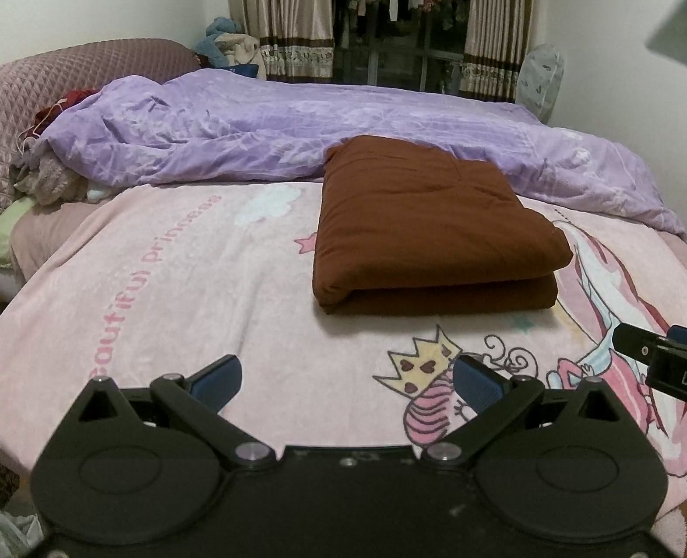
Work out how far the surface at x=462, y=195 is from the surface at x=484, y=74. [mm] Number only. 2501
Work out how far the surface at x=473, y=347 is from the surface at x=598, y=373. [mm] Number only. 168
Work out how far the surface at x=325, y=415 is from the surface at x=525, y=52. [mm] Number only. 2995
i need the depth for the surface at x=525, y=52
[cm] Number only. 189.9
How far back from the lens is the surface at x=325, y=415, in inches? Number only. 10.4
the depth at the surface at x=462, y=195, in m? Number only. 0.367
